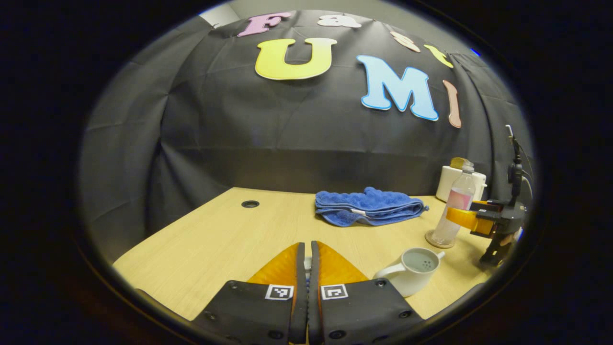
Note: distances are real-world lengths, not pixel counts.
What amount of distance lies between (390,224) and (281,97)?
0.598 metres

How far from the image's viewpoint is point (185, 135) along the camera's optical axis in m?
0.495

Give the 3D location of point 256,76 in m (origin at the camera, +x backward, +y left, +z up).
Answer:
(-0.461, 0.198, 0.442)

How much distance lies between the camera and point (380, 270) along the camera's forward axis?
19.4 centimetres

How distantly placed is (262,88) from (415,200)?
2.285 ft

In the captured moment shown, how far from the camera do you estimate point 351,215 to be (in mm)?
371

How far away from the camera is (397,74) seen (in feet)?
1.414

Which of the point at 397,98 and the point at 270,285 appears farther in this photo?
the point at 397,98

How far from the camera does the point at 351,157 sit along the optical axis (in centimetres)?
54.0

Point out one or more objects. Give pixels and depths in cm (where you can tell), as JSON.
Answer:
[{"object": "bench", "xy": [215, 239], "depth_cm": 25.5}, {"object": "bottle", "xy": [446, 231]}, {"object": "teapot", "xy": [412, 275]}]

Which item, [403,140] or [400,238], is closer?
[400,238]

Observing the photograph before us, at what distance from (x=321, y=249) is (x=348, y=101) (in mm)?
552

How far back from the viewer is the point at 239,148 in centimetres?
54.8

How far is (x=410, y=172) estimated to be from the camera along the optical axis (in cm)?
53.4

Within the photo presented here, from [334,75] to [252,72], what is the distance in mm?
329

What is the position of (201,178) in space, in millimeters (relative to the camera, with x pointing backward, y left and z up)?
(-574, 474, -13)

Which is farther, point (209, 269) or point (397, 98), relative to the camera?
point (397, 98)

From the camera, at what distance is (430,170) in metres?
0.520
